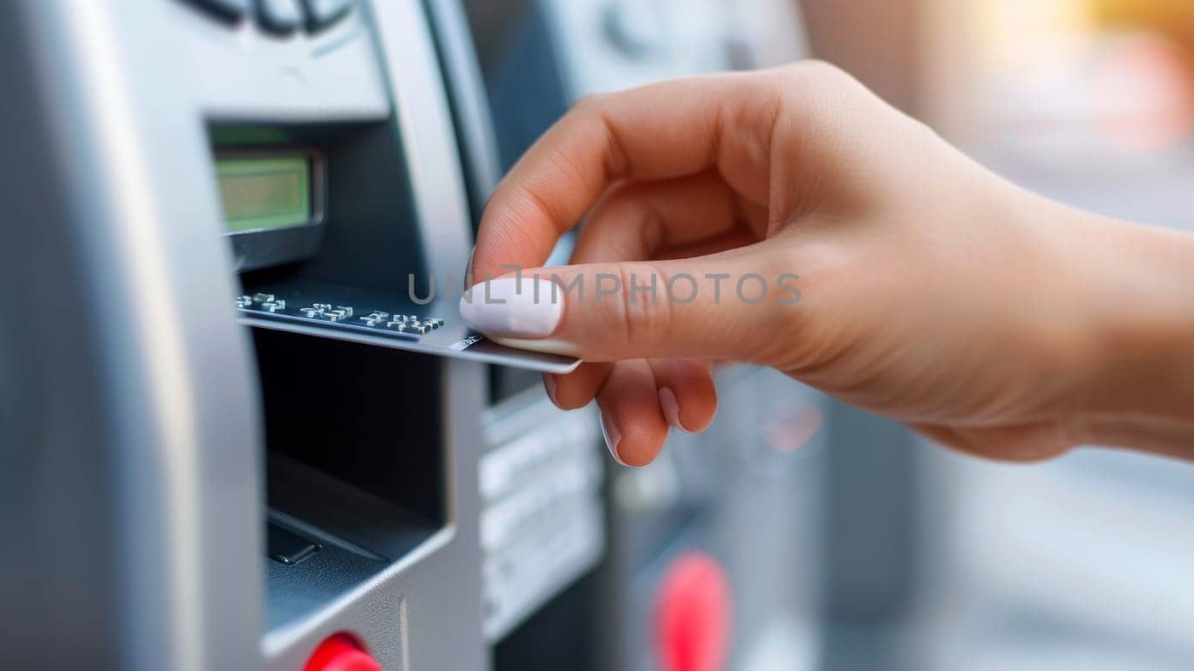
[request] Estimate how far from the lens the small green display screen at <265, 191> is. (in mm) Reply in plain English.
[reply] The range from the camera to the small green display screen at <265, 191> is 288 mm.
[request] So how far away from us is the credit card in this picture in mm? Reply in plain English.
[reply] The depth of the credit card is 262 mm.
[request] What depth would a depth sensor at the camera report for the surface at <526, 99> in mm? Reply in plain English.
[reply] The distance between the lens and the surface at <526, 99> is 411 mm.
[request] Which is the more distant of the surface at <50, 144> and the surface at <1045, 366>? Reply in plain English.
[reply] Checking the surface at <50, 144> against the surface at <1045, 366>, the farther from the camera turns out to be the surface at <1045, 366>.
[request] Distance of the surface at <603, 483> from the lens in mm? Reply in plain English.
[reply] The estimated depth of the surface at <603, 483> from the camera is 419 mm.
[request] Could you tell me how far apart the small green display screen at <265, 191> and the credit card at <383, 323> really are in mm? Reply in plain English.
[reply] The distance separating the small green display screen at <265, 191> and the credit card at <383, 323> is roughly 47 mm.
